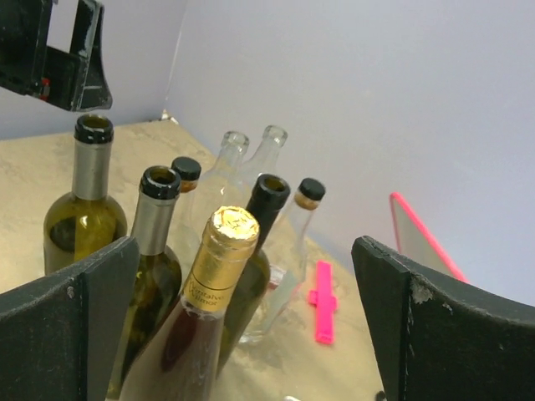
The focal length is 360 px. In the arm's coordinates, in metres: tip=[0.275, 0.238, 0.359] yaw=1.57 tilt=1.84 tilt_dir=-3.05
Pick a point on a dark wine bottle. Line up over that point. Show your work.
Dark wine bottle: pixel (172, 375)
Spot straight below the gripper: below the image
Gap right in the image ~ -0.005 m
Gap up in the image ~ 0.026 m
Image right, in the arm's axes = (cos(yaw), sin(yaw)) = (cos(1.57), sin(1.57)) = (0.001, 1.000)
Image up, in the arm's axes = (-sin(yaw), cos(yaw)) = (-1.000, 0.001)
Move = gap right * image right + gap up * image up = -0.005 * (0.001, 1.000) + 0.026 * (-1.000, 0.001) = (-0.026, -0.005) m
Target = tip + move = (0.275, 0.238) + (-0.026, -0.005) = (0.249, 0.233) m
Distance to move = sqrt((-0.026)**2 + (-0.005)**2) = 0.026 m
Already lined up (within 0.02 m)? 0.026 >= 0.02, so no
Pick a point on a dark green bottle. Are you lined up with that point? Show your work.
Dark green bottle: pixel (270, 191)
Spot straight below the gripper: below the image
Gap right in the image ~ 0.034 m
Gap up in the image ~ 0.127 m
Image right, in the arm's axes = (cos(yaw), sin(yaw)) = (cos(1.57), sin(1.57)) = (0.001, 1.000)
Image up, in the arm's axes = (-sin(yaw), cos(yaw)) = (-1.000, 0.001)
Move = gap right * image right + gap up * image up = 0.034 * (0.001, 1.000) + 0.127 * (-1.000, 0.001) = (-0.127, 0.034) m
Target = tip + move = (0.275, 0.238) + (-0.127, 0.034) = (0.148, 0.272) m
Distance to move = sqrt((-0.127)**2 + 0.034**2) = 0.131 m
Lined up (within 0.02 m)? 0.131 >= 0.02, so no
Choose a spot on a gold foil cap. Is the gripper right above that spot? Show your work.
Gold foil cap: pixel (231, 231)
Spot straight below the gripper: below the image
Gap right in the image ~ -0.001 m
Gap up in the image ~ 0.036 m
Image right, in the arm's axes = (cos(yaw), sin(yaw)) = (cos(1.57), sin(1.57)) = (0.001, 1.000)
Image up, in the arm's axes = (-sin(yaw), cos(yaw)) = (-1.000, 0.001)
Move = gap right * image right + gap up * image up = -0.001 * (0.001, 1.000) + 0.036 * (-1.000, 0.001) = (-0.036, -0.001) m
Target = tip + move = (0.275, 0.238) + (-0.036, -0.001) = (0.239, 0.237) m
Distance to move = sqrt((-0.036)**2 + (-0.001)**2) = 0.036 m
Lined up (within 0.02 m)? 0.036 >= 0.02, so no
